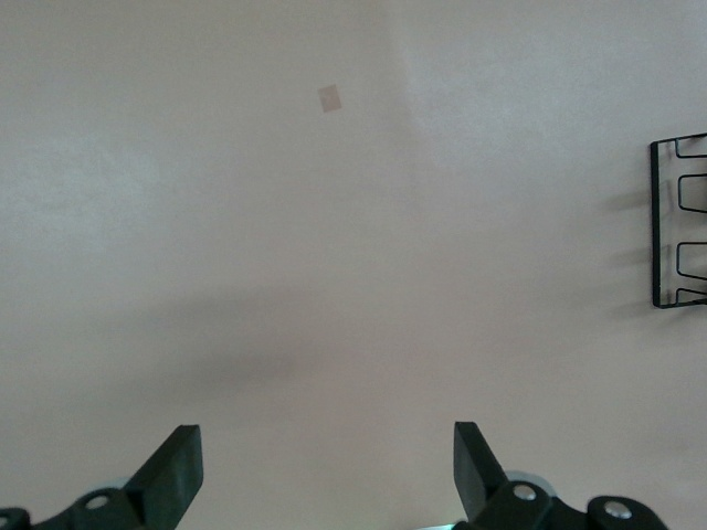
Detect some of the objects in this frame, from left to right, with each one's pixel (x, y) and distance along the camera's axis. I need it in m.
- beige square sticker: [329, 98], 0.539 m
- black metal wire rack: [675, 283], 0.583 m

